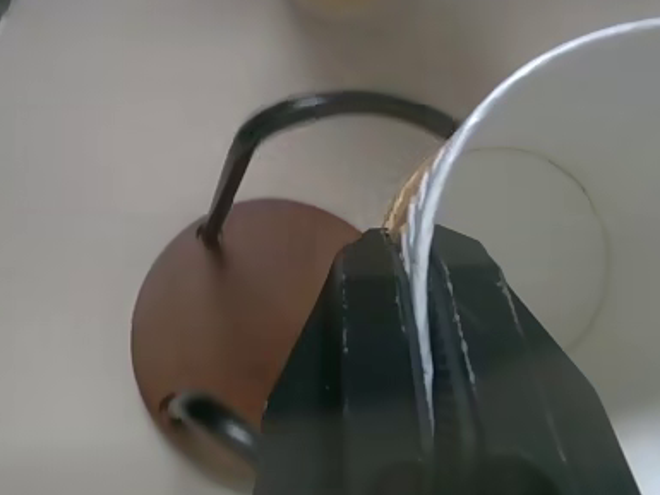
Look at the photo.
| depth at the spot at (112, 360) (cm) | 24.5 |
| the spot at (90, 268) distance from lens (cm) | 25.1 |
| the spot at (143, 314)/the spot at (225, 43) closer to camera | spot at (143, 314) |
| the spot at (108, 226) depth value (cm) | 25.7 |
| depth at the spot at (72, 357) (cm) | 24.2 |
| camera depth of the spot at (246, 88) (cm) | 28.6 |
